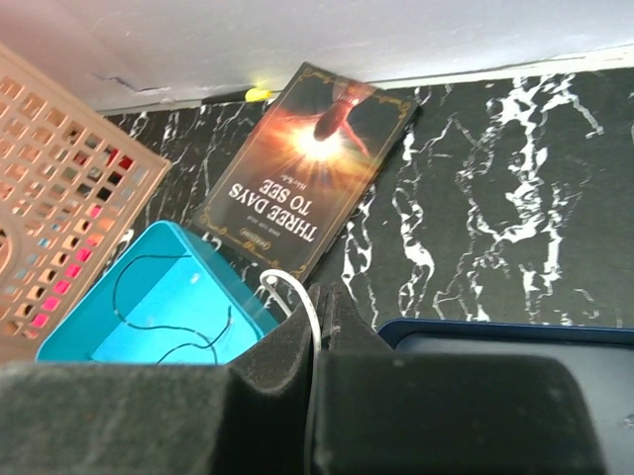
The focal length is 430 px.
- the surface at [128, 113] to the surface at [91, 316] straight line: 31 centimetres
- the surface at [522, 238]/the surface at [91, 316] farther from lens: The surface at [91, 316]
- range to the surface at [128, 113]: 61 centimetres
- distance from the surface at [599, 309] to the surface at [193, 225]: 38 centimetres
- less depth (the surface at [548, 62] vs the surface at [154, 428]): The surface at [154, 428]
